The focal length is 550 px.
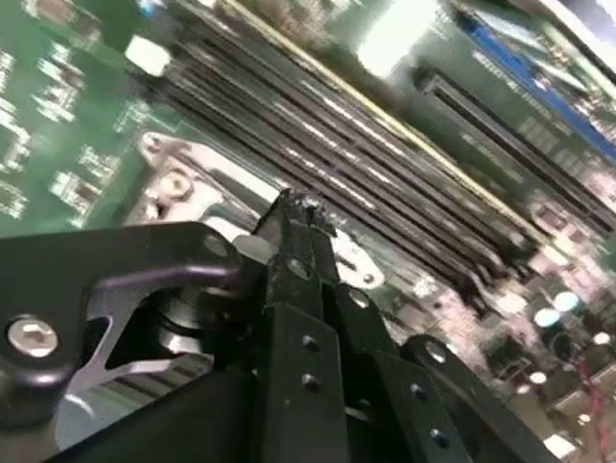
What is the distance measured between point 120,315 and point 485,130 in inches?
5.16

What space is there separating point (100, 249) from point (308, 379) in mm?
40

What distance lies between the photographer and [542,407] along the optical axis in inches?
9.36

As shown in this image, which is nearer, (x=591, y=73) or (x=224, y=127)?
(x=591, y=73)

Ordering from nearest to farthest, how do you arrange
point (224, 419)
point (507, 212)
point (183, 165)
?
point (224, 419), point (183, 165), point (507, 212)

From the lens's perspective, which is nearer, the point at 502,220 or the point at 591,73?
the point at 591,73

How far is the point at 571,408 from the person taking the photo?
235 mm

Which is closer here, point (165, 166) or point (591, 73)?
point (591, 73)

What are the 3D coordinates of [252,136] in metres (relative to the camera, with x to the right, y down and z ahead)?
(-0.018, -0.031, 0.179)

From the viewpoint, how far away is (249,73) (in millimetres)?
169

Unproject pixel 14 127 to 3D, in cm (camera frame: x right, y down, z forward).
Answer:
(-9.7, -3.5, 17.4)

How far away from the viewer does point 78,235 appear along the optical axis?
0.09 m

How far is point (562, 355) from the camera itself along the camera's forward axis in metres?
0.22

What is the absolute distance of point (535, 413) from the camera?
0.24 metres

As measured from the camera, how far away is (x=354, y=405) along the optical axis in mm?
97

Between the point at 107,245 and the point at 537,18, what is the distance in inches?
3.50

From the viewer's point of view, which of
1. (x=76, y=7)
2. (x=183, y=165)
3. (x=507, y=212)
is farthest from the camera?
(x=507, y=212)

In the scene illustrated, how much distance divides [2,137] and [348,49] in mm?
117

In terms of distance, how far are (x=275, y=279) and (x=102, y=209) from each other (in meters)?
0.11

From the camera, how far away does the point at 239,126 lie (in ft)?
0.58

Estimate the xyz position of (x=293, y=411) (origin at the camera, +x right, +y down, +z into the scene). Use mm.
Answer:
(-2, 25, 74)

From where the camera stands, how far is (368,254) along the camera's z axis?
207 mm

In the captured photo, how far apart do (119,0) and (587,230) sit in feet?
0.58
